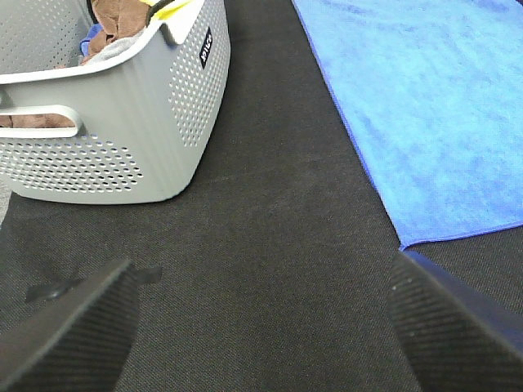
<question>Are my fingertips within 38 cm of the cream-white slotted plastic bin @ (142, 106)? True or false?</question>
<answer>True.</answer>
